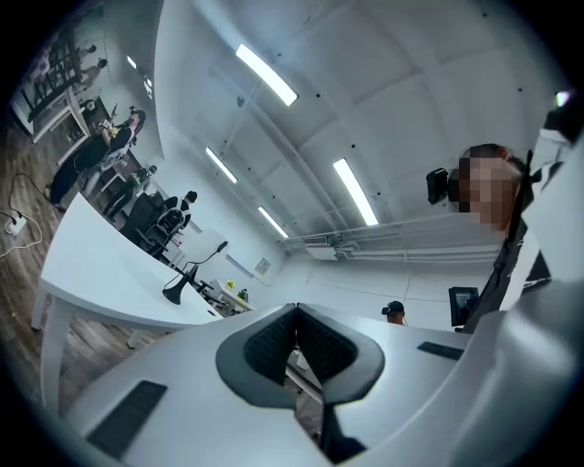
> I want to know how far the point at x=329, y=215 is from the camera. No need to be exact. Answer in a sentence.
In camera coordinates, the point at x=329, y=215 has a depth of 3.4 meters.
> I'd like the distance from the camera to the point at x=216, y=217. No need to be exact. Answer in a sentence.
The estimated depth of the point at x=216, y=217 from the camera is 4.1 meters.
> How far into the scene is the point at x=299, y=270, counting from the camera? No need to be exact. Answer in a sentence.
The point at x=299, y=270 appears at a camera distance of 4.6 meters.
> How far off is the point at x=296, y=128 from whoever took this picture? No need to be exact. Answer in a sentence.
From the viewpoint of this photo, the point at x=296, y=128 is 2.3 meters away.
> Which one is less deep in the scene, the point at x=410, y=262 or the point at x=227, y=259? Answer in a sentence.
The nearer to the camera, of the point at x=410, y=262 and the point at x=227, y=259, is the point at x=410, y=262.
